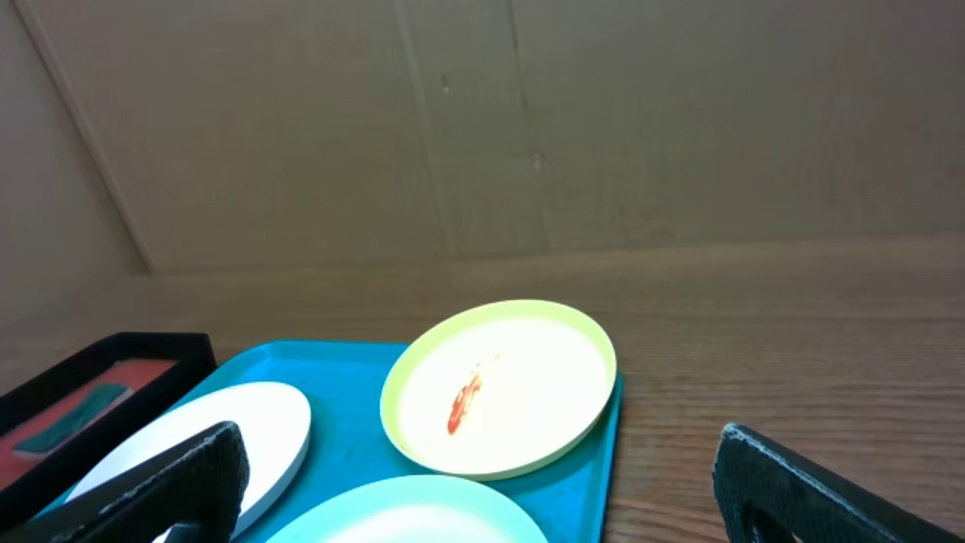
Prompt: Where does the white plate seen at <266, 406> sit laterally compared with the fingertips?
[A] 0.192 m to the left [B] 0.192 m to the right
Response: [A]

Prompt: How far forward must the end effector still travel before its fingertips come level with the tray seen at <336, 370>?
[A] 0.113 m [B] 0.332 m [C] 0.570 m [D] 0.194 m
Response: [B]

Prompt: what is distance of the white plate seen at <266, 406> to the camera
[A] 0.238 m [B] 0.071 m [C] 0.130 m [D] 0.436 m
Response: [D]

Prompt: From the wrist camera view, is the tray seen at <336, 370> on the gripper's left side?
[A] Yes [B] No
Response: [A]

